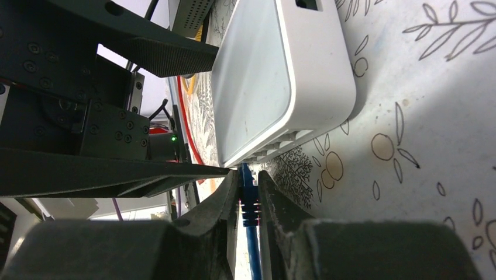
* **the blue plug at (248, 195) depth value:** 136 mm.
